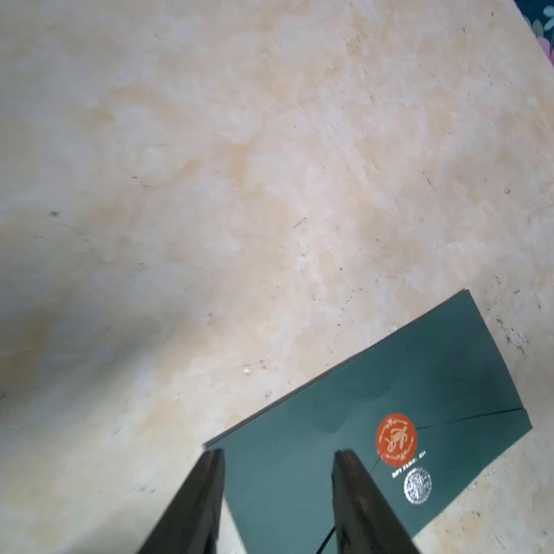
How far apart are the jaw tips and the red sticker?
142 mm
